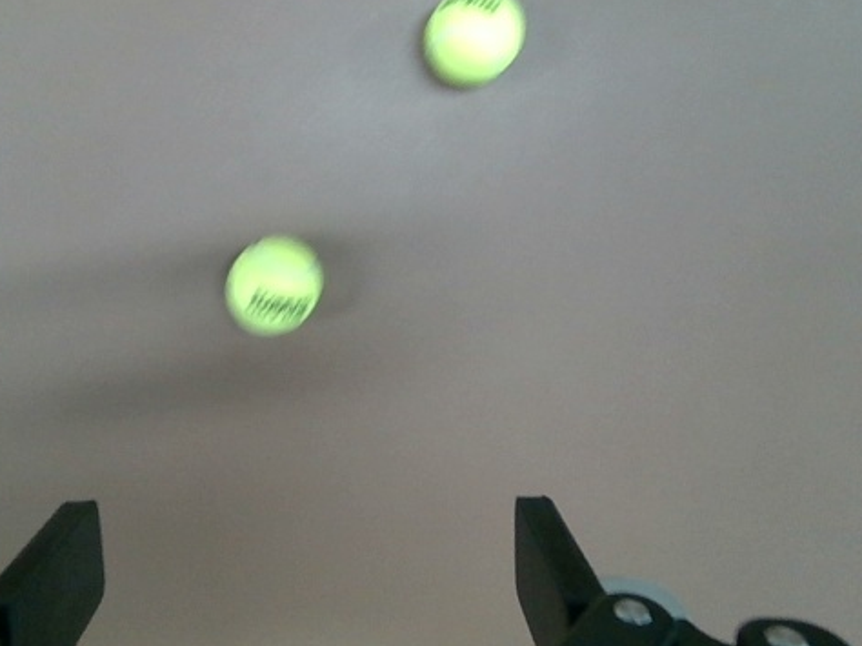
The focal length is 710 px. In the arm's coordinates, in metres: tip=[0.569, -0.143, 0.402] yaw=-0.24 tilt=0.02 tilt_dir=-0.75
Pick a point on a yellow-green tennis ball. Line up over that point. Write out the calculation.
Yellow-green tennis ball: pixel (275, 275)
Where the gripper would land: (329, 267)
Offset right in the picture ≈ -0.038 m
Offset up in the picture ≈ 0.003 m
Picture right, in the arm's axes = (cos(yaw), sin(yaw)) = (cos(-0.24), sin(-0.24)) = (0.971, -0.238)
Picture up, in the arm's axes = (-sin(yaw), cos(yaw)) = (0.238, 0.971)
Move = offset right · picture right + offset up · picture up = -0.038 · (0.971, -0.238) + 0.003 · (0.238, 0.971) = (-0.036, 0.012) m
New position = tip + move = (0.569, -0.143) + (-0.036, 0.012) = (0.533, -0.131) m
Distance to move = √((-0.036)² + 0.012²) = 0.038 m
Lined up before moving (within 0.02 m)? 0.038 ≥ 0.02, so no
